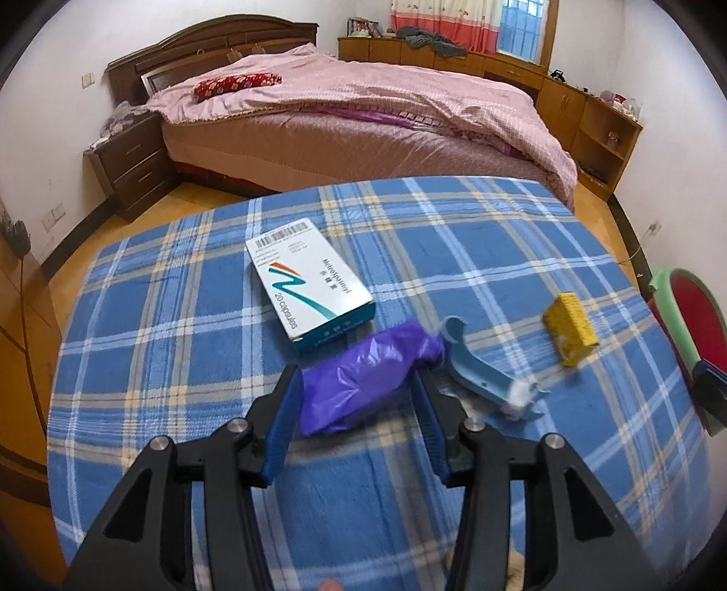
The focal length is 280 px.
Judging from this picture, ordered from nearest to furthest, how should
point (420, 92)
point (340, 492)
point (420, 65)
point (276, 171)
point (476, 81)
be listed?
point (340, 492) → point (420, 92) → point (276, 171) → point (476, 81) → point (420, 65)

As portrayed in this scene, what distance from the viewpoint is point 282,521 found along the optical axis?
94mm

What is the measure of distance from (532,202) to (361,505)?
32.5cm

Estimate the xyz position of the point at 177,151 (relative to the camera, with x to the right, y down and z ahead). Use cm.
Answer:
(-97.1, -79.4, 109.5)

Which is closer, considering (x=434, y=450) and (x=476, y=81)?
(x=434, y=450)

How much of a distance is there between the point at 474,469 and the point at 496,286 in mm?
148

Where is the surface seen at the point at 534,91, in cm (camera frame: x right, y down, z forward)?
(171.5, -205.4, 175.3)

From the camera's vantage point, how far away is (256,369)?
14.1 cm

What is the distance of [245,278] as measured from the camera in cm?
18.1

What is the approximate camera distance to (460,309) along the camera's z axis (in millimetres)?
169

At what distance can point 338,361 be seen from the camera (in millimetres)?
127

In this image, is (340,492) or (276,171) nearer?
(340,492)

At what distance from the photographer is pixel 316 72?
4.053 feet

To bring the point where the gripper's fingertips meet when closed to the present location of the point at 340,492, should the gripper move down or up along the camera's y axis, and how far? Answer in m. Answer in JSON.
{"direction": "down", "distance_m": 0.052}

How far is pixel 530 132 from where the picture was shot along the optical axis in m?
0.527

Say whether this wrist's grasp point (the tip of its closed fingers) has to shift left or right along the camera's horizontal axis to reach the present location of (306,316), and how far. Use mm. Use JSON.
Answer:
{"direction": "left", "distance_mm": 27}

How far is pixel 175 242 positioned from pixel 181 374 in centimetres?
13.2

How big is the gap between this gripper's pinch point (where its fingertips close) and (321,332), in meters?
0.028

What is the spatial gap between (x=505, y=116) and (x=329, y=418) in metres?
0.798

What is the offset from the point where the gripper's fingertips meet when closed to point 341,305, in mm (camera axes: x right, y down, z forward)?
(-9, -32, 13)

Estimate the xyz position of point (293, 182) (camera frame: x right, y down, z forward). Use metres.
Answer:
(-0.246, -0.433, 0.948)

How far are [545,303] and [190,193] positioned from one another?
5.372 ft

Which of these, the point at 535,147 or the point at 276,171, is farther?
the point at 276,171

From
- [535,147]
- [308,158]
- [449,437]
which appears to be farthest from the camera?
[308,158]

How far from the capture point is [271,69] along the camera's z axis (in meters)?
1.280

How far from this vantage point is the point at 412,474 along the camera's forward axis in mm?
110

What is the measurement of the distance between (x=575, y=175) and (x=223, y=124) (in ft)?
4.138
